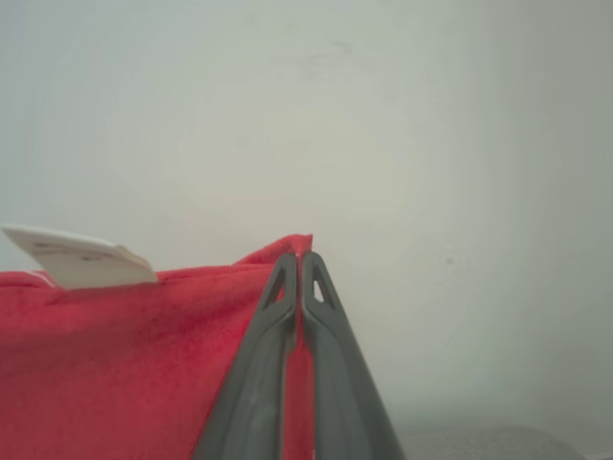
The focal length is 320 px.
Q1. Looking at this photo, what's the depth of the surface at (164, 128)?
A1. The camera is 44 centimetres from the surface at (164, 128).

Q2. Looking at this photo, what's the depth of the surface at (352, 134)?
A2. The camera is 42 centimetres from the surface at (352, 134).

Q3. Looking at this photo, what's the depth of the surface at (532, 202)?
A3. The camera is 42 centimetres from the surface at (532, 202).

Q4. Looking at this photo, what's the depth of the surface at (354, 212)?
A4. The camera is 44 centimetres from the surface at (354, 212).

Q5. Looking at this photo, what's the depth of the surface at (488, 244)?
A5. The camera is 44 centimetres from the surface at (488, 244).

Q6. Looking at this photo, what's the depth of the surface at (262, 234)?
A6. The camera is 45 centimetres from the surface at (262, 234).

